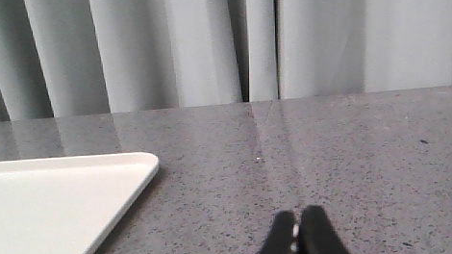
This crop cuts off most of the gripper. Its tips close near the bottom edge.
The gap from the gripper tips to the plate at pixel (137, 174) is around 358 mm.
